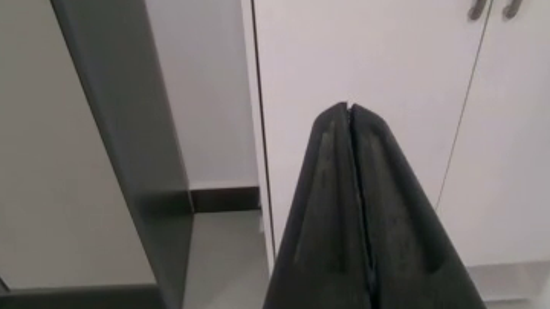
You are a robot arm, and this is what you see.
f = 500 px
Say the depth of the surface at (356, 13).
Answer: approx. 48 centimetres
How far into the scene is the cabinet near (387, 43), counting from the camera?
Answer: approx. 51 centimetres
Please tell me the depth of the surface at (69, 260) as seen from the camera.
Answer: approx. 75 centimetres
